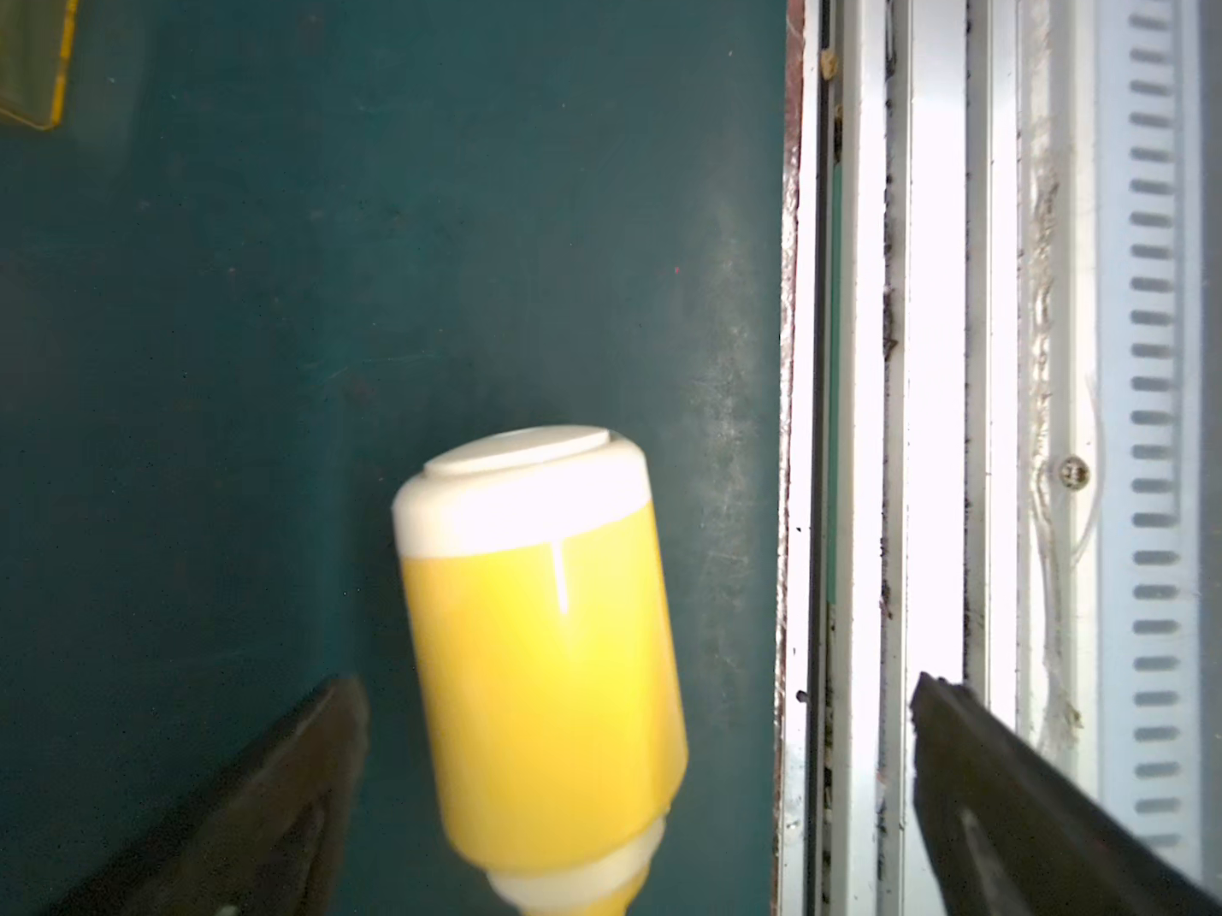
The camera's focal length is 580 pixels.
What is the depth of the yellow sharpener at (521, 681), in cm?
10.0
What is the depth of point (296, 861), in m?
0.079
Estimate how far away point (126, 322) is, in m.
0.159
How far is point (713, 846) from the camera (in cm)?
17.4
